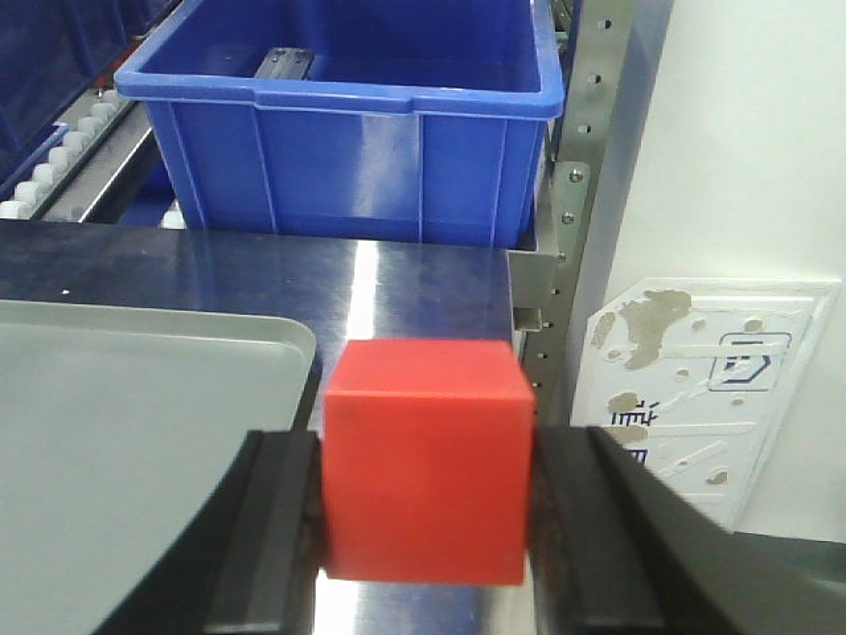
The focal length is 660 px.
The red block near (427,417): how wide? 3.2cm
Which is closer to where the photo was taken from, the grey tray near (130,406) or the red block near (427,417)? The red block
How far away from the viewer does the large blue bin near (410,135) sit? 51.8cm
